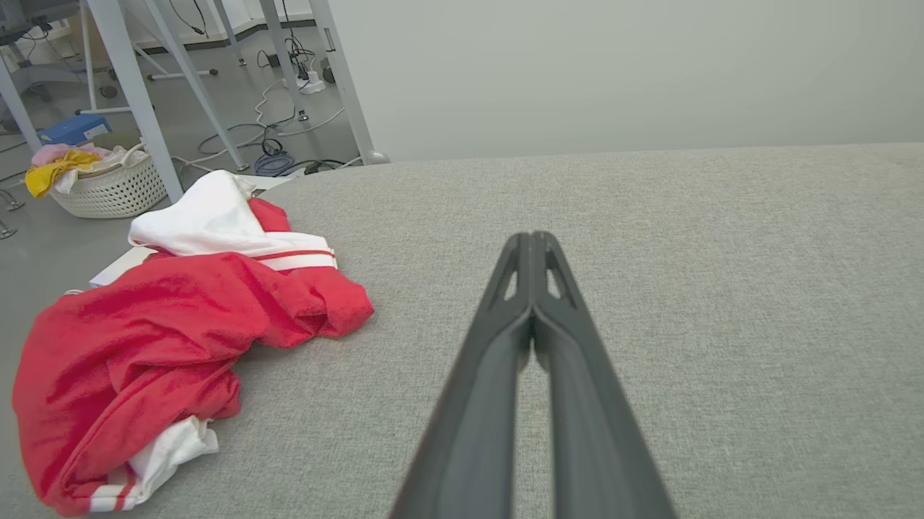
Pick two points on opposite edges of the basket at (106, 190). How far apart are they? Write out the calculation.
Real size ≈ 12.6 cm
Edges: (98, 172), (120, 217)
Apparent size = √((120 - 98)² + (217 - 172)²) = 50 px
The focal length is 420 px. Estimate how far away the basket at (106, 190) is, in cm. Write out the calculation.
Depth = focal length × real size / apparent size = 420 × 12.6 / 50 = 105.8 cm
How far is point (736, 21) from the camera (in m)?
0.565
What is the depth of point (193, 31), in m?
2.233
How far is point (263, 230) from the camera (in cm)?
33.6
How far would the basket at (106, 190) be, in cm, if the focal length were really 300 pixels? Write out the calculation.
Depth = focal length × real size / apparent size = 300 × 12.6 / 50 = 75.6 cm
